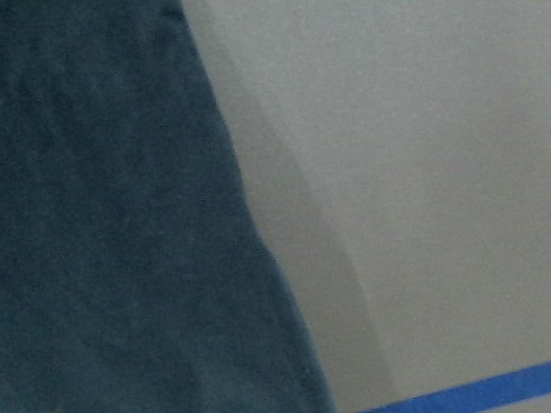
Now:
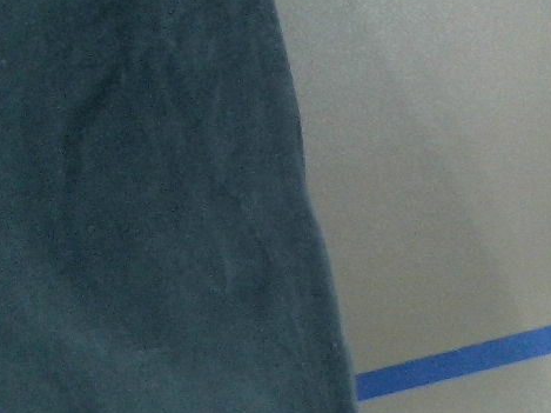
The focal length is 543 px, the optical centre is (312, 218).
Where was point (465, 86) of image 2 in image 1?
[389, 106]
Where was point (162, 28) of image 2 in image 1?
[41, 46]
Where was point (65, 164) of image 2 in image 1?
out of view
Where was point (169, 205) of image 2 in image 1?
[58, 248]
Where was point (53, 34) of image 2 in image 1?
out of view
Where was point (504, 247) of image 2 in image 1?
[436, 288]
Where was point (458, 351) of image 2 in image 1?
[387, 404]
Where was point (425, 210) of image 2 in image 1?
[348, 247]
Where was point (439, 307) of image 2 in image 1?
[366, 356]
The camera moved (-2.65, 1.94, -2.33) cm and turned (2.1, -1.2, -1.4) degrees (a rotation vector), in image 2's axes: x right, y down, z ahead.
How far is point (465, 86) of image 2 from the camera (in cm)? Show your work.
In image 1: (389, 106)
Lens distortion: small
Corrected for the turn = (389, 106) rotated by (-2.1, 1.2, 1.4) degrees = (403, 128)
Disparity in x = 403 - 465 = -62 px
Pixels from centre = 403 - 312 = 91 px
Depth = (focal length * move right - pixels from centre * move ahead) / disparity = (543 * (-2.65) - 91 * (-2.33)) / (-62) = (-1438.95 - (-212.03)) / (-62) = -1226.92 / (-62) = 19.8 cm
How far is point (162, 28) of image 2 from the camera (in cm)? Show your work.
In image 1: (41, 46)
Lens distortion: small
Corrected for the turn = (41, 46) rotated by (-2.1, 1.2, 1.4) degrees = (62, 63)
Disparity in x = 62 - 162 = -100 px
Pixels from centre = 62 - 312 = -250 px
Depth = (focal length * move right - pixels from centre * move ahead) / disparity = (543 * (-2.65) - (-250) * (-2.33)) / (-100) = (-1438.95 - 582.5) / (-100) = -2021.45 / (-100) = 20.2 cm
